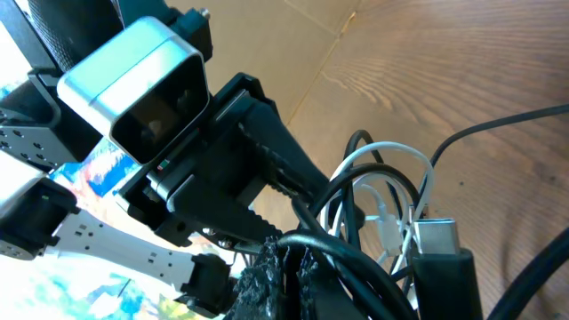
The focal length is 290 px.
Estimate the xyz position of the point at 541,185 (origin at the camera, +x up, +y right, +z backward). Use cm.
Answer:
(-2.1, 20.6, -22.6)

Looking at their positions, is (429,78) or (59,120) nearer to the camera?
(59,120)

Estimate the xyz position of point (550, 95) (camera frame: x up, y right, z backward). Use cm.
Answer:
(5.5, 23.5, -25.0)

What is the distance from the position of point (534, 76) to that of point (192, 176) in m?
0.325

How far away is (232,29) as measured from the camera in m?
0.870

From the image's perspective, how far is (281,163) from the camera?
15.0 cm

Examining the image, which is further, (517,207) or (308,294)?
(517,207)

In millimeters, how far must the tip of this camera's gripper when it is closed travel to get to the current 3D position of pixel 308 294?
32

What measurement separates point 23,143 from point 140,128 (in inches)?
6.37

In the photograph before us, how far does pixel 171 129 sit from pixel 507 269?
0.859ft

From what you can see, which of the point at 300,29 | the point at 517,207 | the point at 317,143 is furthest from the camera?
the point at 300,29

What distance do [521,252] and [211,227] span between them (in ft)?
0.770

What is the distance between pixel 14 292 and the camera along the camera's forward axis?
1109 millimetres

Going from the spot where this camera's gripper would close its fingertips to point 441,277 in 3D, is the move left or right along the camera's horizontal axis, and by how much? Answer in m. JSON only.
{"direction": "right", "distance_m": 0.056}

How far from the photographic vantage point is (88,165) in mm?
952

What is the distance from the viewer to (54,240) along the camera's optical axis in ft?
1.208

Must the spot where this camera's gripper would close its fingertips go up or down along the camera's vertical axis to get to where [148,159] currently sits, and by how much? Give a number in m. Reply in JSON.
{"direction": "up", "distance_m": 0.034}

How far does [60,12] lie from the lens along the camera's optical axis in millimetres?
143

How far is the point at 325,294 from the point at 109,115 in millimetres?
81

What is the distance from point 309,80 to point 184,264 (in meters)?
0.692

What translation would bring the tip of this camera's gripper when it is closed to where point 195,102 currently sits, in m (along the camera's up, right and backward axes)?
(0.059, -0.038, -0.031)

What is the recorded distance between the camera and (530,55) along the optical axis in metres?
0.285

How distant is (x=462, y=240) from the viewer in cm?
26.3

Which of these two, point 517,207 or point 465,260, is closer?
point 465,260

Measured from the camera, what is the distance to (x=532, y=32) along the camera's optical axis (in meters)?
0.295

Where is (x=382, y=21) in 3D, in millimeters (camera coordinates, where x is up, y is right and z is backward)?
(313, 231, -656)

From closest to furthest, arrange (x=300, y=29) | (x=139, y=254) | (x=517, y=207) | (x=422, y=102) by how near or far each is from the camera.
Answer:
(x=517, y=207)
(x=422, y=102)
(x=139, y=254)
(x=300, y=29)
